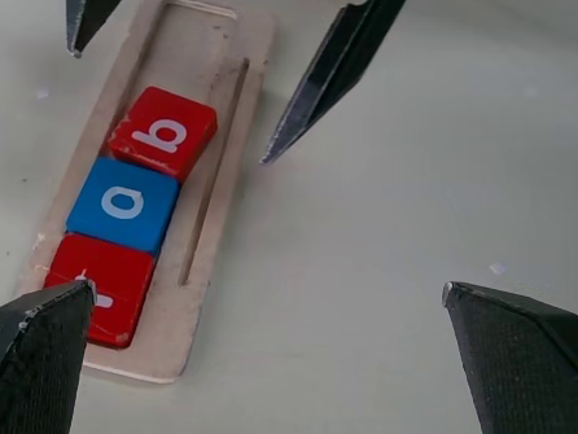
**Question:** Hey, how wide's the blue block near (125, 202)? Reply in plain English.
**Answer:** About 3.2 centimeters, judging by the image.

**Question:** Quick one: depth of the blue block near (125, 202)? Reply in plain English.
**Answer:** The blue block near (125, 202) sits about 17.6 centimeters away.

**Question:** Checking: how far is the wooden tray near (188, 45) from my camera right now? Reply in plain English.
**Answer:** Looks like 22.4 centimeters.

